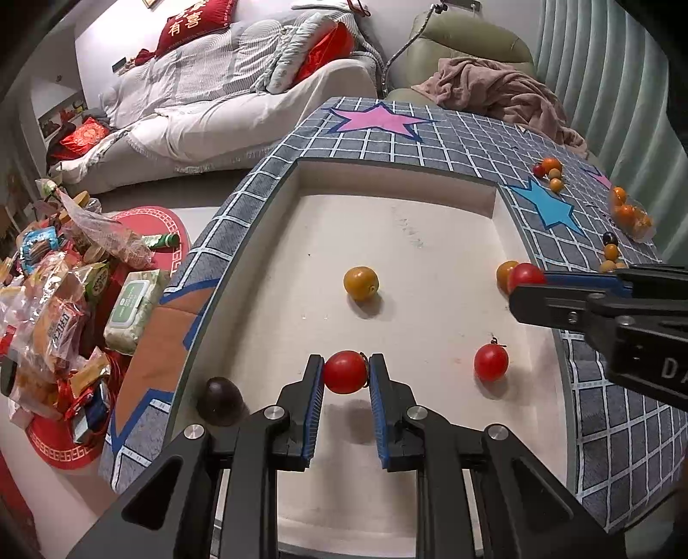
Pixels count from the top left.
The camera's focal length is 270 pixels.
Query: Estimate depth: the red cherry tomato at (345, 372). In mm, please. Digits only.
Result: 109
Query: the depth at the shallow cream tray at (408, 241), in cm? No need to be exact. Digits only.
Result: 21
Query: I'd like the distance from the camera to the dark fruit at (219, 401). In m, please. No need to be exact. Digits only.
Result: 0.12
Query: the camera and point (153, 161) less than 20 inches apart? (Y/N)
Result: N.
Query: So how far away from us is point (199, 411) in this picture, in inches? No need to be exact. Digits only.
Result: 4
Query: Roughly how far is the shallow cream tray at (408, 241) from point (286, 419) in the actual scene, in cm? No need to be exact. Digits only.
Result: 17
